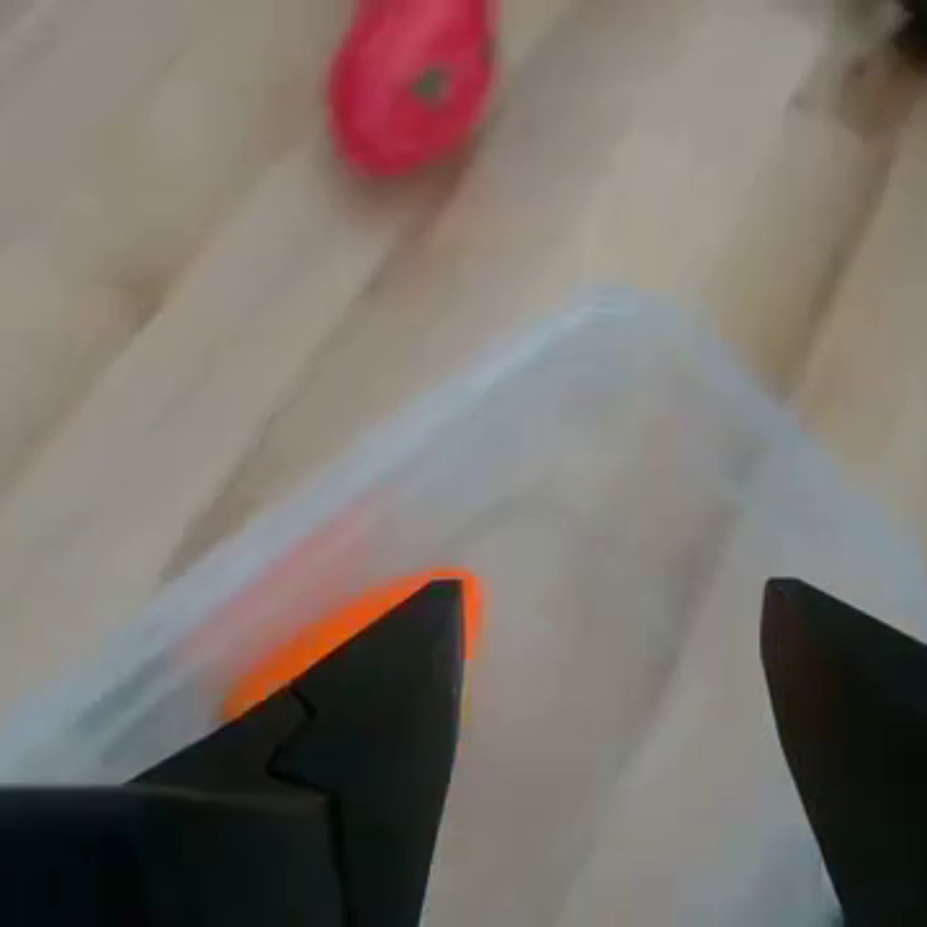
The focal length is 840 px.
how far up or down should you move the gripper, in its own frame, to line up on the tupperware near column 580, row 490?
down 40 mm
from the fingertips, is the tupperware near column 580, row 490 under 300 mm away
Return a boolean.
true
